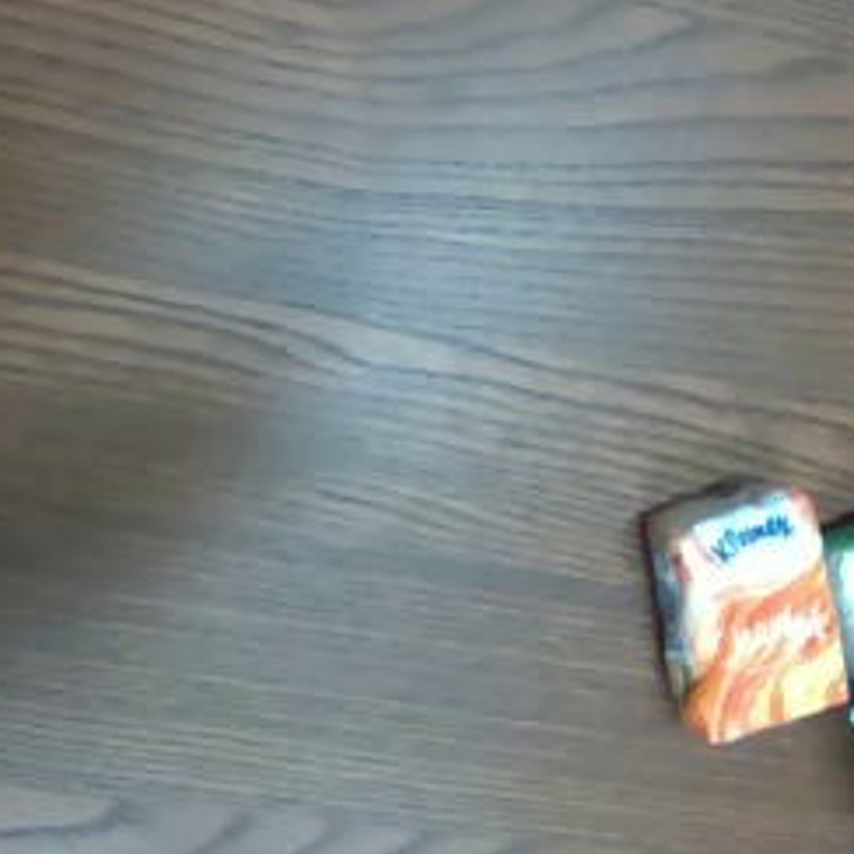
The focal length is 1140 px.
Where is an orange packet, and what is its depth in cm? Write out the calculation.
Location: (750, 610)
Endpoints: (720, 489), (767, 726)
Apparent span = √((767 - 720)² + (726 - 489)²) = 242 px
Real span ≈ 7.8 cm
Depth = focal length × real span / apparent span = 1140 × 7.8 / 242 = 36.7 cm
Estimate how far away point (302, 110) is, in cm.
35.9
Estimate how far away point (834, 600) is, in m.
0.377
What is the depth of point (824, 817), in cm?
40.6
